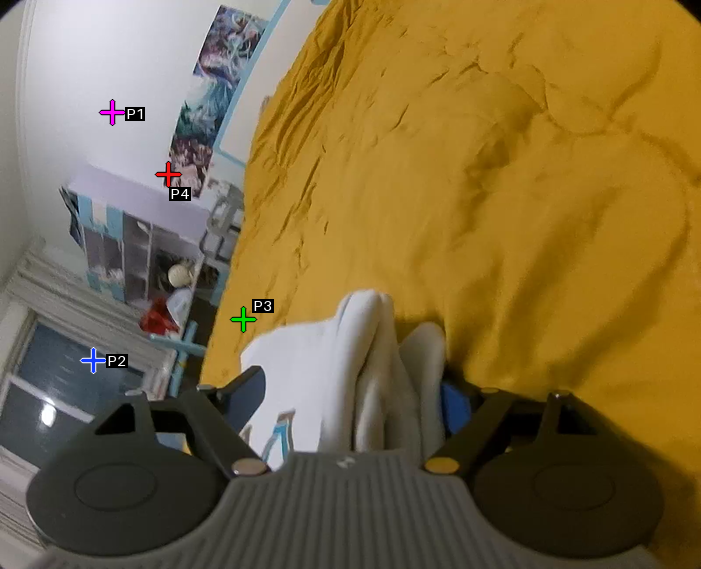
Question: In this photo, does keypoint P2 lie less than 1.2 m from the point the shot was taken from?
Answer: No

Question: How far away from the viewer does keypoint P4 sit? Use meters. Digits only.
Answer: 1.94

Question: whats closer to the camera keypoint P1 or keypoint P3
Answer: keypoint P3

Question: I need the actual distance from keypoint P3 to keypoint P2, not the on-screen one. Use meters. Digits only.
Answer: 3.04

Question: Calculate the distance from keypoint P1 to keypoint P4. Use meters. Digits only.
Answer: 0.65

